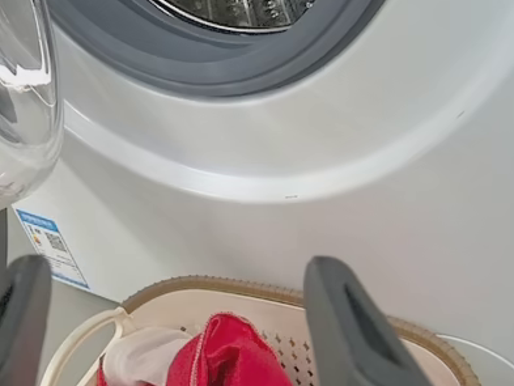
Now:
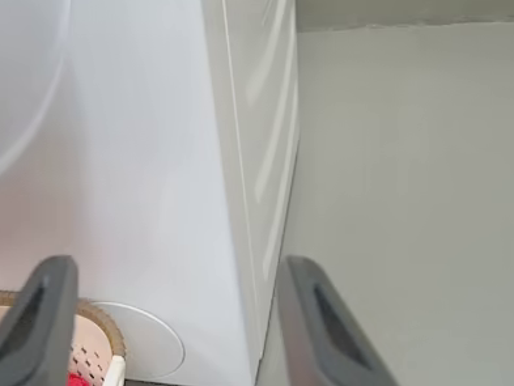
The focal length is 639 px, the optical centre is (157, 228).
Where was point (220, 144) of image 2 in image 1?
out of view
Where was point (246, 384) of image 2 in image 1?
out of view
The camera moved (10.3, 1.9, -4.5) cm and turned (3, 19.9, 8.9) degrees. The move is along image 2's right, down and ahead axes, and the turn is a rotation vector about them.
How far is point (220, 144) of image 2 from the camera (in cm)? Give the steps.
Match in image 1: out of view, so can't triangulate
Estimated depth ≈ 41.8 cm
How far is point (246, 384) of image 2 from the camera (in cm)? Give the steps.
Match in image 1: out of view, so can't triangulate
Estimated depth ≈ 58.0 cm
